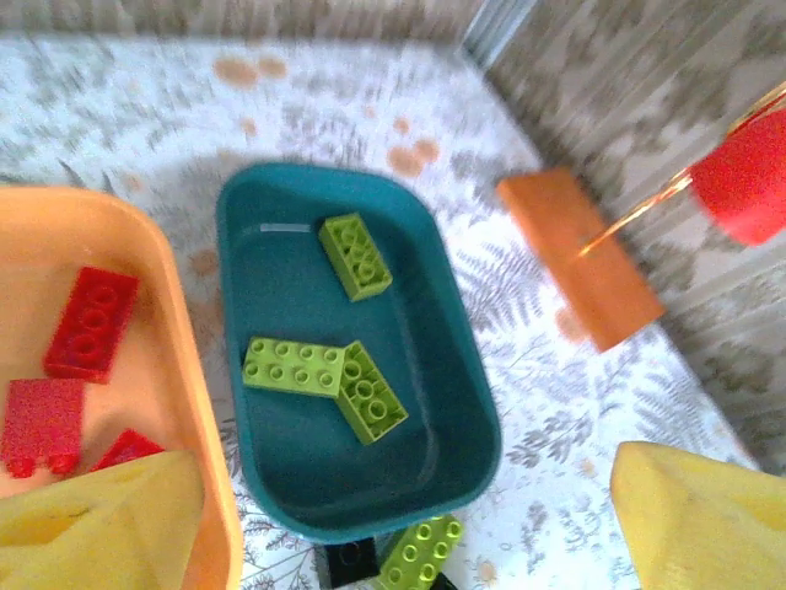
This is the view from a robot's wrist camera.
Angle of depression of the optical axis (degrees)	51
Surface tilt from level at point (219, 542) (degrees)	80
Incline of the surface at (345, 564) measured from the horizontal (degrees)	10
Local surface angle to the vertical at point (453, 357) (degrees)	4
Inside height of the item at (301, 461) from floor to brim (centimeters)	6.4
